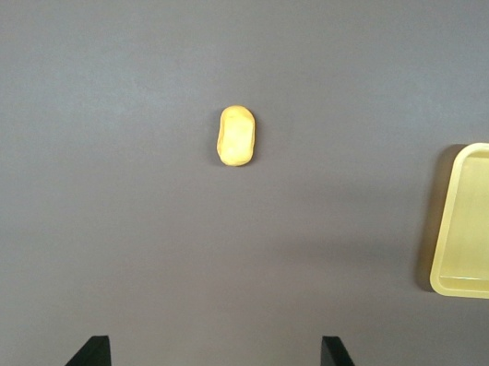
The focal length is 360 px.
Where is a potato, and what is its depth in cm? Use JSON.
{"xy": [238, 136], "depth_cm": 54.2}
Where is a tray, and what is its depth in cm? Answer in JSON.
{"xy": [443, 230], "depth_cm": 59.8}
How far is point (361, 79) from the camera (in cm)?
56.3
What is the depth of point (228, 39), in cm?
55.9
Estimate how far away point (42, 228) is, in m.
0.647
